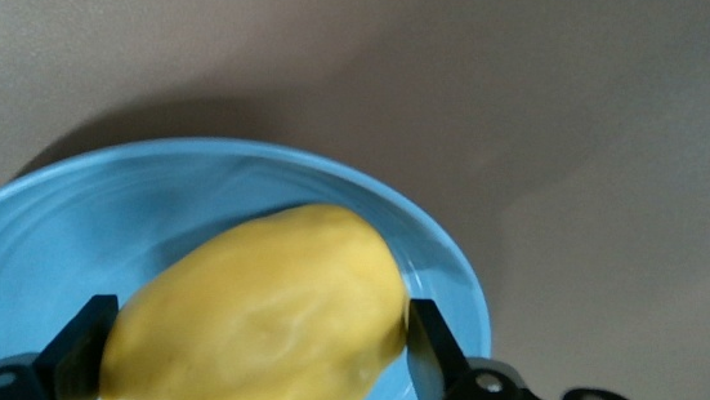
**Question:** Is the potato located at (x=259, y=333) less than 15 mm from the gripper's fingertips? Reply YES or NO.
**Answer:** NO

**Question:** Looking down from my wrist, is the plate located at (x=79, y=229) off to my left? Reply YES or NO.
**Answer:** YES

